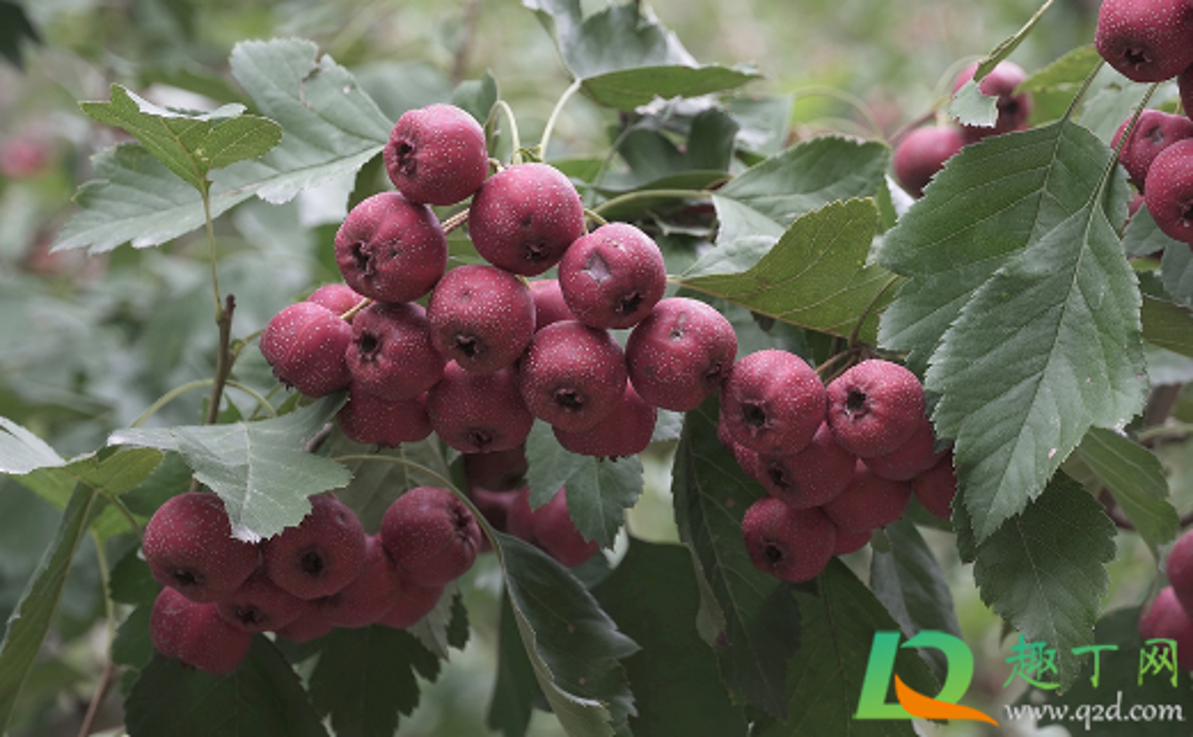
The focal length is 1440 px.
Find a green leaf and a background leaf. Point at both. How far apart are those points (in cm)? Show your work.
Green leaf: at (275, 177), depth ≈ 30.9 cm
Background leaf: at (729, 568), depth ≈ 30.0 cm
Gap across the image ≈ 12.7 cm
Depth gap = 30.9 - 30.0 = 0.9 cm
Straight-line distance = sqrt(gap across the image^2 + depth gap^2) = sqrt(12.7^2 + 0.9^2) = 12.7 cm
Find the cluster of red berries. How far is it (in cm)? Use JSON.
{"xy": [495, 312], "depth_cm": 24.7}
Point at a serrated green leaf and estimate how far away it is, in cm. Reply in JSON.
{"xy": [1040, 365], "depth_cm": 24.8}
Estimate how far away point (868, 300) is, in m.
0.27
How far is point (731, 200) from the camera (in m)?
0.32
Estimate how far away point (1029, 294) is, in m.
0.25
